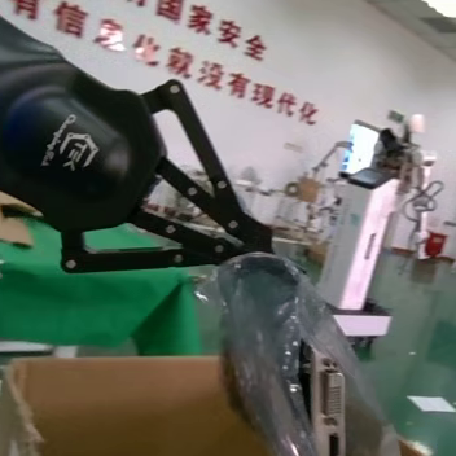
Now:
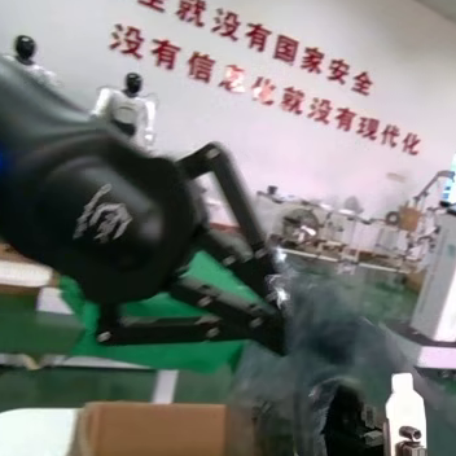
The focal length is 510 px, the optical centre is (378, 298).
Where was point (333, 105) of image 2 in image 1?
[225, 70]
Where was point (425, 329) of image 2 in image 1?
[331, 298]
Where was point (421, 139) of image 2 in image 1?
[318, 108]
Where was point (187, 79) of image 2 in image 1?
[55, 32]
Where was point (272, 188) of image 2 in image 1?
hidden
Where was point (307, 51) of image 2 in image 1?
[194, 9]
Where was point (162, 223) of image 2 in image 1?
[128, 155]
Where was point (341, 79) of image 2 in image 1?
[232, 42]
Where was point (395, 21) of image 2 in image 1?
out of view
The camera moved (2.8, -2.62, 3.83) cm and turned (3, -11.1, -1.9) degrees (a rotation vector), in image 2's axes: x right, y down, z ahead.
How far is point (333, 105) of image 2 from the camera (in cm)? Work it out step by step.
Match in image 1: (225, 70)
Lens distortion: small
Corrected for the turn = (225, 70) rotated by (-3, 11.1, 1.9) degrees = (337, 106)
Parallax in x = 337 - 333 = 4 px, too small to triangulate
Depth ~ 579.0 cm
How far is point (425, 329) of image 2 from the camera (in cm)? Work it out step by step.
Match in image 1: (331, 298)
Lens distortion: small
Corrected for the turn = (331, 298) rotated by (-3, 11.1, 1.9) degrees = (430, 325)
Parallax in x = 430 - 425 = 5 px, too small to triangulate
Depth ~ 336.4 cm
